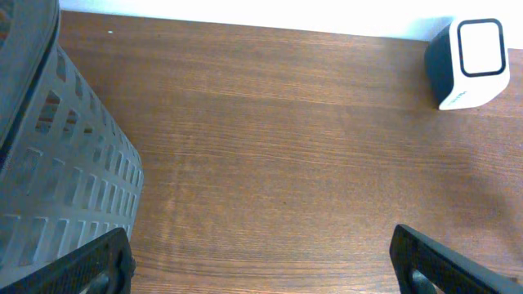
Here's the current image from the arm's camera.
Determine if the grey perforated basket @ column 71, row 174 is positioned left of the end effector. (Y/N)
Y.
Quick check: fingertips to the grey perforated basket, along the approach axis, how far, in cm? Tell me briefly.
I'd say 9.5cm.
